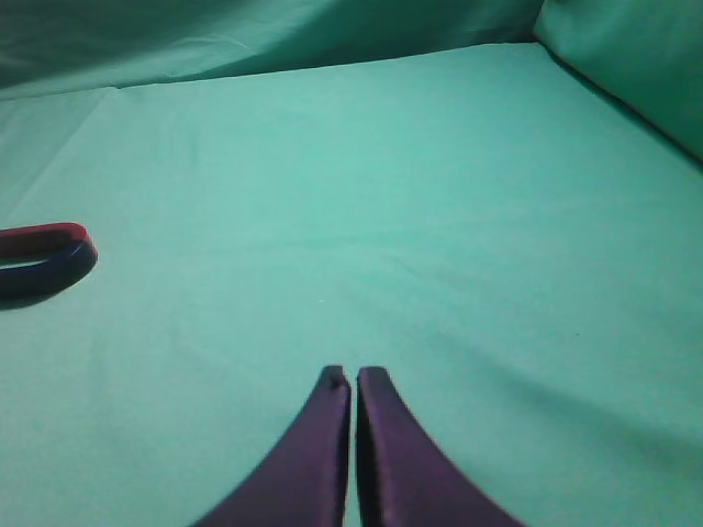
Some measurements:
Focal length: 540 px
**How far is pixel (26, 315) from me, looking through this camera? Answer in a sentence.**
In this image, the depth of pixel (26, 315) is roughly 321mm.

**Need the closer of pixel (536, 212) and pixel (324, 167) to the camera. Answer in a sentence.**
Pixel (536, 212) and pixel (324, 167) differ in depth, and the closer of them is pixel (536, 212).

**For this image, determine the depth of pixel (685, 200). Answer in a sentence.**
The estimated depth of pixel (685, 200) from the camera is 345mm.

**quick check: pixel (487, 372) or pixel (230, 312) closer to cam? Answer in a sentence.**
From the camera's viewpoint, the closer of pixel (487, 372) and pixel (230, 312) is pixel (487, 372).

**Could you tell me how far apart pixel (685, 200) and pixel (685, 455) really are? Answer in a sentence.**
A straight line from pixel (685, 200) to pixel (685, 455) would be 178mm long.

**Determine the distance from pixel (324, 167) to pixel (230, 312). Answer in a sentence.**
The segment joining pixel (324, 167) and pixel (230, 312) has a length of 146mm.

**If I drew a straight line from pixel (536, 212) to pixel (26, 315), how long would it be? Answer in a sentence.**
The distance of pixel (536, 212) from pixel (26, 315) is about 319mm.

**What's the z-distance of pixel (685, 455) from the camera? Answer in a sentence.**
Along the camera's viewing axis, pixel (685, 455) is 230mm out.

